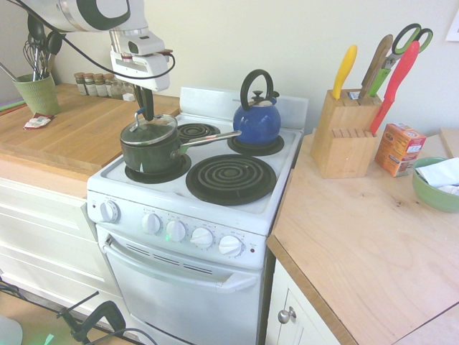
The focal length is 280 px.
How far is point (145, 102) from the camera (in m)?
0.70
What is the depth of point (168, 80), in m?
0.63
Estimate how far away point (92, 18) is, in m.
0.50
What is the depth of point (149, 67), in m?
0.59
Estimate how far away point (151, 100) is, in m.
0.71
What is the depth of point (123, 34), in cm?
58.9
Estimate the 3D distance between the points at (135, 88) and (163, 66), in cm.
12.7
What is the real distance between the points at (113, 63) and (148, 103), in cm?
13.4
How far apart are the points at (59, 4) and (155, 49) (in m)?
0.18
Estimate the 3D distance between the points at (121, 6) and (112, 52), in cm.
17.5
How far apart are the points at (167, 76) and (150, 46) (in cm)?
6.8
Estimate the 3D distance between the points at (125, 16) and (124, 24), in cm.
3.3
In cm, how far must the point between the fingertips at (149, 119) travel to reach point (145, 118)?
1.2
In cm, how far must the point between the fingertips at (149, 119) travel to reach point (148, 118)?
1.5
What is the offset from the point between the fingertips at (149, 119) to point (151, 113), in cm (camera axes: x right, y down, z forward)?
1.0, -1.4, -1.5
